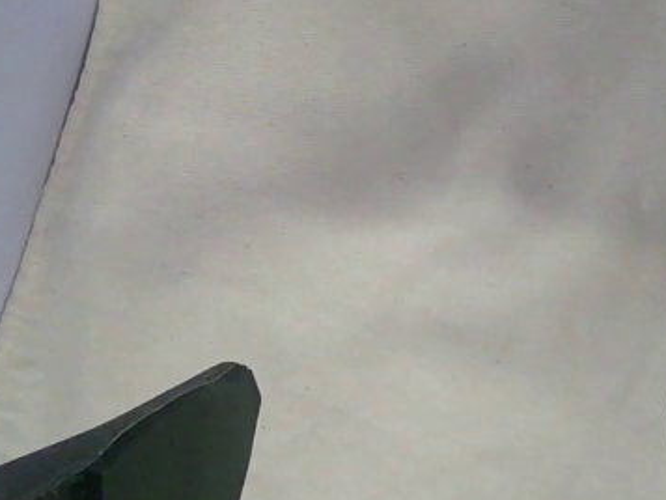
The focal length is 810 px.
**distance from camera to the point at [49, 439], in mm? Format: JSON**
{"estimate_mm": 261}

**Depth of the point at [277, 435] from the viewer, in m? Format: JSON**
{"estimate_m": 0.243}

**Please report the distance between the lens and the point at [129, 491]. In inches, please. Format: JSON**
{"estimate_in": 4.1}

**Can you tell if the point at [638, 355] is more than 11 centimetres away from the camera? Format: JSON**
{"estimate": true}

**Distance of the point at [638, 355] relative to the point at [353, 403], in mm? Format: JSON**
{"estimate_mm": 83}

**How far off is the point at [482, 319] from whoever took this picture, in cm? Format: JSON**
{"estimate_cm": 22.3}

